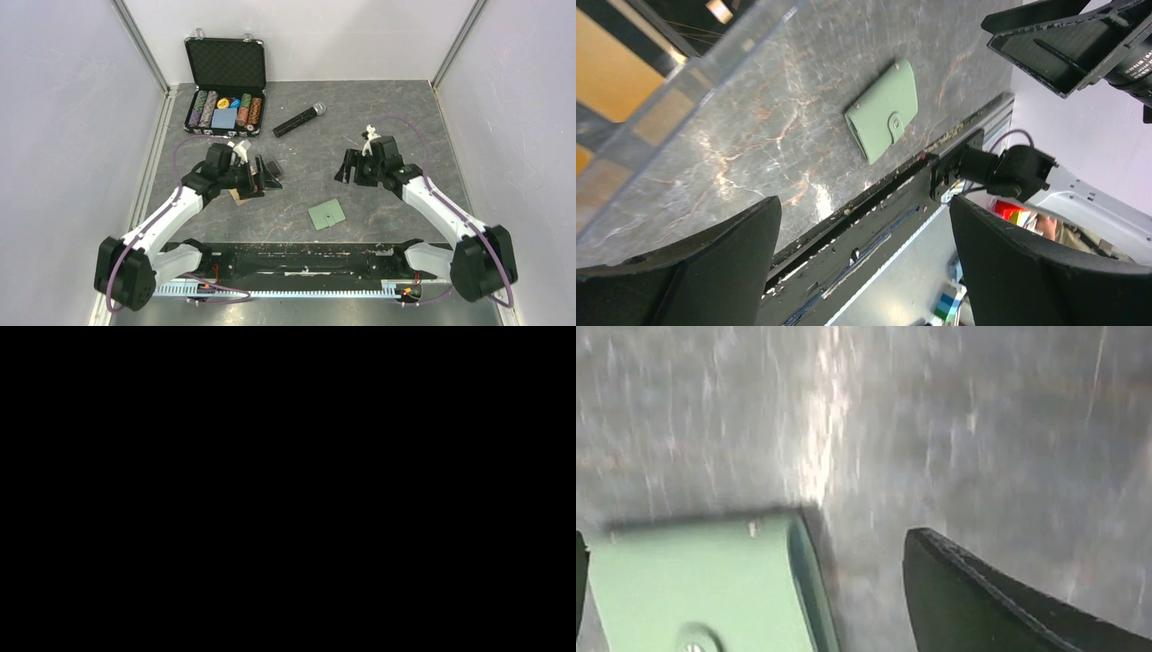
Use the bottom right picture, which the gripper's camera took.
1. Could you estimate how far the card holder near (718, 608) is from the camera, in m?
around 0.256 m
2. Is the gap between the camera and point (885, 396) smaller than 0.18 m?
no
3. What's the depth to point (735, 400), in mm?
around 246 mm
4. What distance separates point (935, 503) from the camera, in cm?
around 23.3 cm
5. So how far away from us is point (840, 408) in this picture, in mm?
around 234 mm
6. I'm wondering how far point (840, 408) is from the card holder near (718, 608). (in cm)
around 9.3 cm
